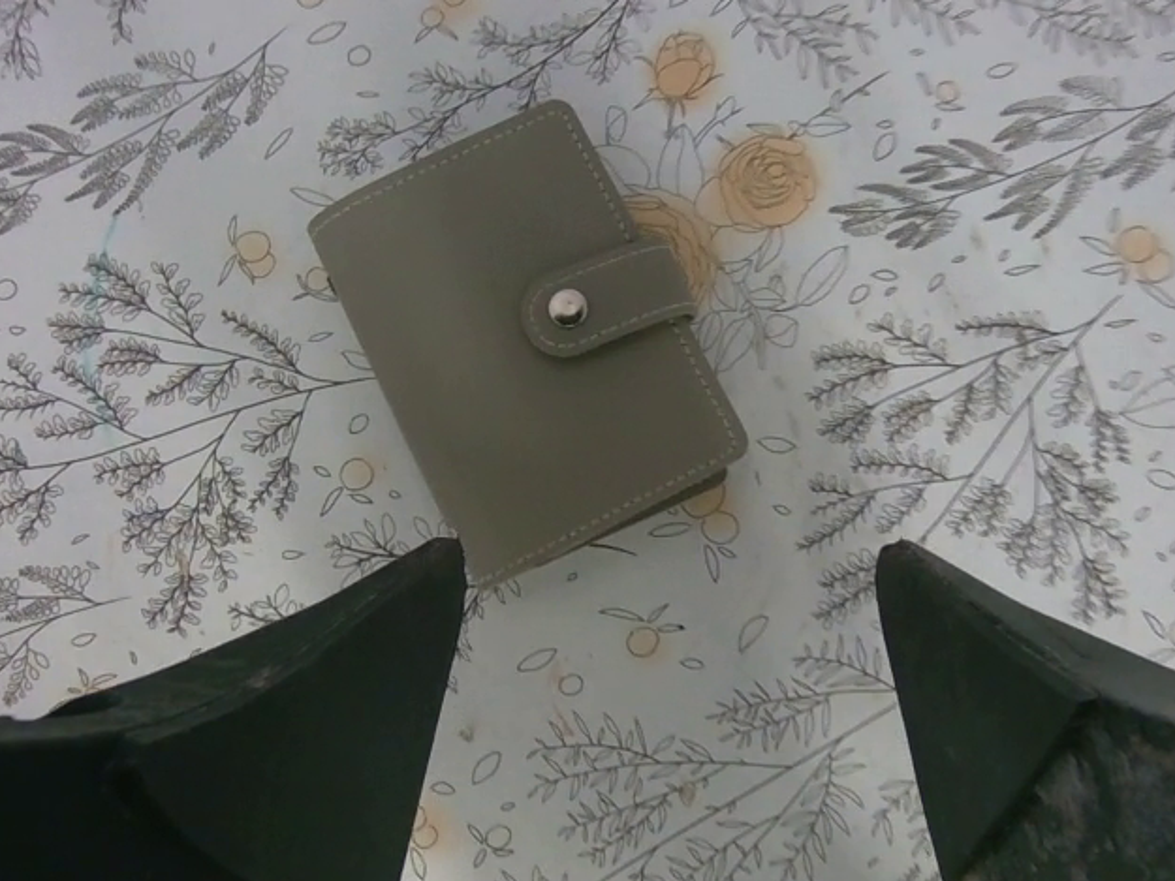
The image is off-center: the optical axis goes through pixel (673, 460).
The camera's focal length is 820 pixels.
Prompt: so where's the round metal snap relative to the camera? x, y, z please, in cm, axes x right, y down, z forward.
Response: (-2.6, -3.8, 20.0)

